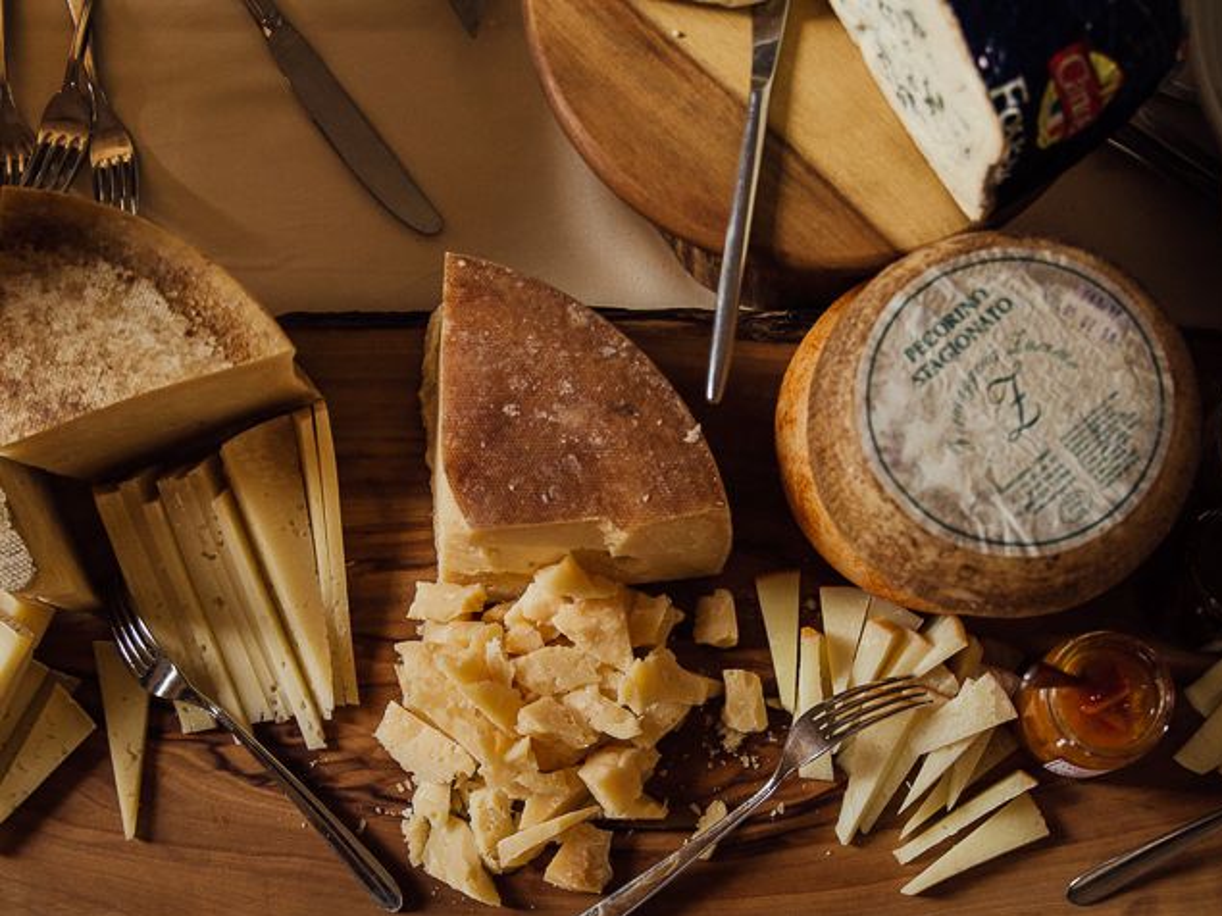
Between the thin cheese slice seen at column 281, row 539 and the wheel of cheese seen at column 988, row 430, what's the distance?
around 0.314 meters

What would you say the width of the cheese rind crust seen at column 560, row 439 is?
around 0.151 meters

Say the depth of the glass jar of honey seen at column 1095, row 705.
around 0.865 meters

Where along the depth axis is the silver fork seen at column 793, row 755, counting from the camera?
around 0.868 meters

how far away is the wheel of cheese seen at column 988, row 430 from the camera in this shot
around 0.790 meters

